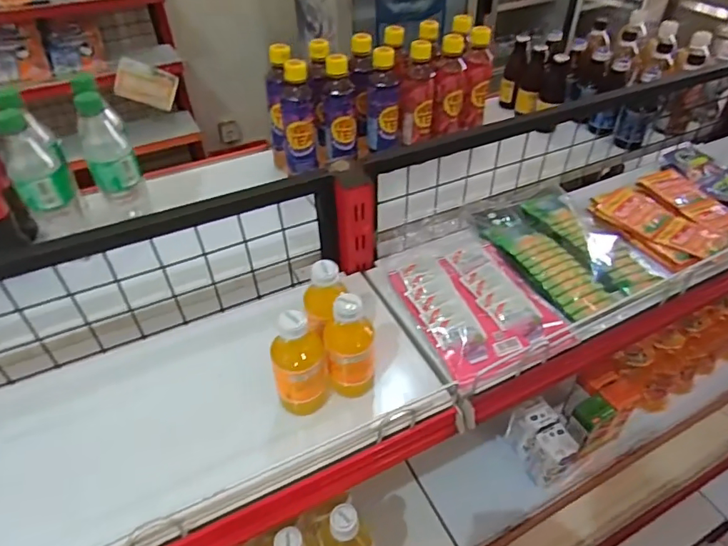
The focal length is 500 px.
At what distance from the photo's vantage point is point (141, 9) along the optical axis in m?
1.974

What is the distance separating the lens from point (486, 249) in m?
0.705

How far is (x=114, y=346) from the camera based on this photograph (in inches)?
24.96

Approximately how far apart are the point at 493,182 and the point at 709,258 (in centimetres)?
30.0

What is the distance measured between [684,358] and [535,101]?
1.744 ft

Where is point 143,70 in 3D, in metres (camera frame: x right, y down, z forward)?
(-0.822, -0.757, 1.884)

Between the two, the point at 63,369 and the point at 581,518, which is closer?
the point at 63,369

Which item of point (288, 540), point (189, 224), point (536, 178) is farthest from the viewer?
point (536, 178)

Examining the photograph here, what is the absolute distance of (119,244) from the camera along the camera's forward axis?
55.5cm

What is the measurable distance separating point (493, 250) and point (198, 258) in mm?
395

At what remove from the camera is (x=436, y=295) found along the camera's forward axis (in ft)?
2.106

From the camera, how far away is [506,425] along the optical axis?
782 millimetres

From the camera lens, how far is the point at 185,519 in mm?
437

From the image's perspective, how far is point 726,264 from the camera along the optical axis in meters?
0.663

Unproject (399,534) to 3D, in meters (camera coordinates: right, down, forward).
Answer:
(0.051, 0.376, 0.716)

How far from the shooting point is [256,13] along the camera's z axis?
2296 mm

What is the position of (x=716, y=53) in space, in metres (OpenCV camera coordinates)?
(0.663, -0.413, 0.927)

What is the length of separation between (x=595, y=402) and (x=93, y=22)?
82.92 inches

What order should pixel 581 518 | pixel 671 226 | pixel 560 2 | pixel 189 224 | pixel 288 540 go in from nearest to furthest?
pixel 288 540, pixel 189 224, pixel 671 226, pixel 581 518, pixel 560 2

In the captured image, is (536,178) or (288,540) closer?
(288,540)

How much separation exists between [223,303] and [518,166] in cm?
47.6

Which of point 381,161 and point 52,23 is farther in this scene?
point 52,23

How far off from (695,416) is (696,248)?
0.380 metres
